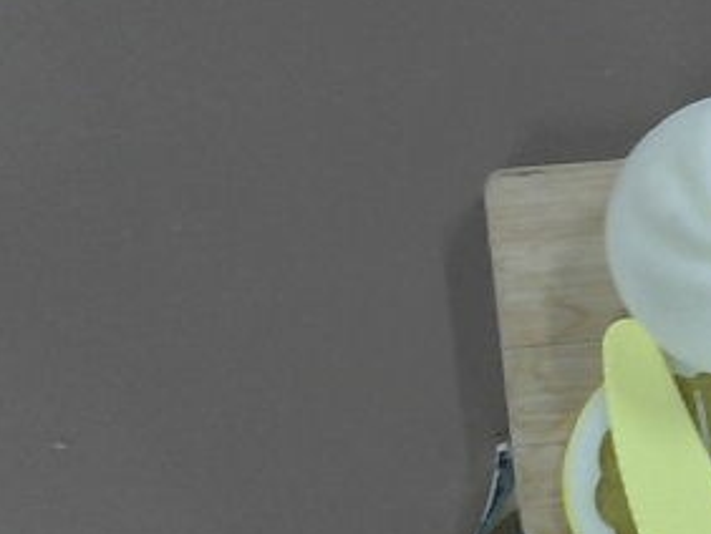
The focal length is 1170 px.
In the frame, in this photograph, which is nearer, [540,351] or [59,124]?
[540,351]

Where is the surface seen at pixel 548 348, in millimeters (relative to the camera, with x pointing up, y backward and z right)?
(-18, -253, 42)

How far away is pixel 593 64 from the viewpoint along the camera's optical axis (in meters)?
0.271

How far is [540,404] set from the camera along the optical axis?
0.252 metres

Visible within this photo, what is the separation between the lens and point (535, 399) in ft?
0.829

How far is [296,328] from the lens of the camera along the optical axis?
274 mm

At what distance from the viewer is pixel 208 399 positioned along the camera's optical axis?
0.903 ft

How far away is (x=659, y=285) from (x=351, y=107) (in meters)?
0.089

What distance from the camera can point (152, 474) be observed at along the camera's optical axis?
275 millimetres

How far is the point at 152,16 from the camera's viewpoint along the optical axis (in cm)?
28.3

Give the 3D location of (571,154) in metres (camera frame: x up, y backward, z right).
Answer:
(0.026, -0.270, 0.050)

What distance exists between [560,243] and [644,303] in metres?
0.031

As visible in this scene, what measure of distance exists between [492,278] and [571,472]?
50 millimetres

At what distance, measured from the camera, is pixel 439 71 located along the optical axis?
0.275m

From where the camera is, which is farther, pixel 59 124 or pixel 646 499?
pixel 59 124

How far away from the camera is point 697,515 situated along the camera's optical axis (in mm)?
237

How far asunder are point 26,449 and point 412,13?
0.440 feet

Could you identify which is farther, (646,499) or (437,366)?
(437,366)

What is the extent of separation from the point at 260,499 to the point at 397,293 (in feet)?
0.186

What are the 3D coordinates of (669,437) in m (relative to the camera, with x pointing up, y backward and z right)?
(-0.036, -0.240, 0.066)

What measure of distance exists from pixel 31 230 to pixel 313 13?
0.270ft
